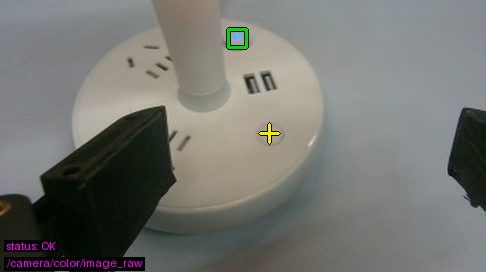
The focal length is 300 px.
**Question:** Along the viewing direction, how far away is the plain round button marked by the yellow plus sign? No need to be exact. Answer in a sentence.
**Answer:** The depth is 5 inches.

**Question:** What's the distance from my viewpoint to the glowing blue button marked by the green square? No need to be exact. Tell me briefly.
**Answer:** Roughly 6 inches.

